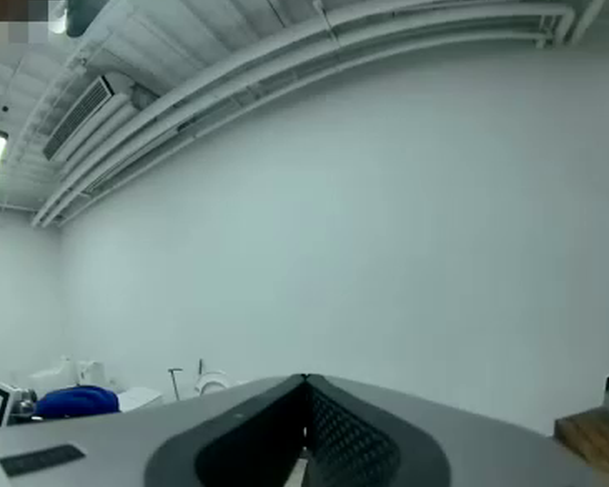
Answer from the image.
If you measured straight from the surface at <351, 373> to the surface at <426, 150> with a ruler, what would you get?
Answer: It comes to 1.34 metres.
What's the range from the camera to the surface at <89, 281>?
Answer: It's about 2.34 metres away.
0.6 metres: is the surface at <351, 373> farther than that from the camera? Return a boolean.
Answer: True
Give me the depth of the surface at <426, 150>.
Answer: 1.29 metres, roughly.
